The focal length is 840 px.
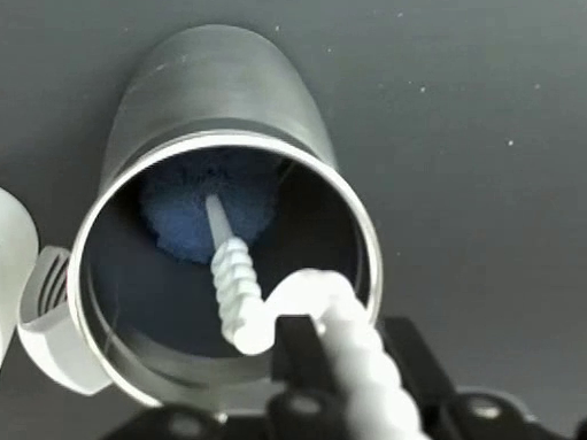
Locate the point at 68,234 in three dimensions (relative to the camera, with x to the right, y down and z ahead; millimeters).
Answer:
(-125, 8, 455)

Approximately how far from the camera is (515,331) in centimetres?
50.2

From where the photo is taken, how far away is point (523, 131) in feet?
1.52

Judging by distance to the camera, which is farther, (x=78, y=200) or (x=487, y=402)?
(x=78, y=200)

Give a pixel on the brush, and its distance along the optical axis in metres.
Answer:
[373, 384], 0.139 metres

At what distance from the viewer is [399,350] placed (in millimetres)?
153

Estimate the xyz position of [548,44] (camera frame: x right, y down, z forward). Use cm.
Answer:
(12.7, -8.8, 45.1)

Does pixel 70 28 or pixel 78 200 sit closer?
pixel 70 28

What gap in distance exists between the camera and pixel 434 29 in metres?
0.44

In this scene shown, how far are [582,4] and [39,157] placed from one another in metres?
0.29

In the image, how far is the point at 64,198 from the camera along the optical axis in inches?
17.65

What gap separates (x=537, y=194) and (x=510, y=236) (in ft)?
0.09

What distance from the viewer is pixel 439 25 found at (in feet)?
1.45

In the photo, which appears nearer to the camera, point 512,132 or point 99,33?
point 99,33

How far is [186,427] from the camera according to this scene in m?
0.12

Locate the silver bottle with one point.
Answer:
[217, 82]

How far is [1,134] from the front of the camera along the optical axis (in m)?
0.43

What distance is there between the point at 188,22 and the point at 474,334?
240mm

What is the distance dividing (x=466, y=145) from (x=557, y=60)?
2.36 inches
